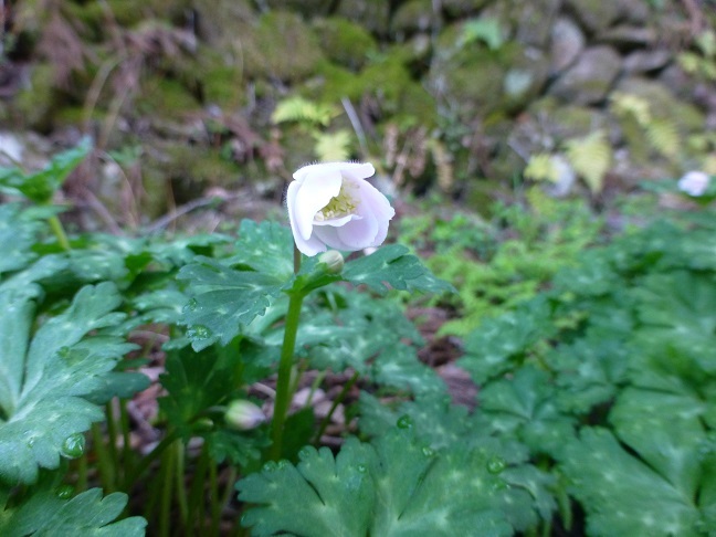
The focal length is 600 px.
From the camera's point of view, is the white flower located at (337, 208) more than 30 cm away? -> no
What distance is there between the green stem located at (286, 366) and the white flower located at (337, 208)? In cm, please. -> 4.2
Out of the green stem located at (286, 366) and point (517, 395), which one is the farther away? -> point (517, 395)
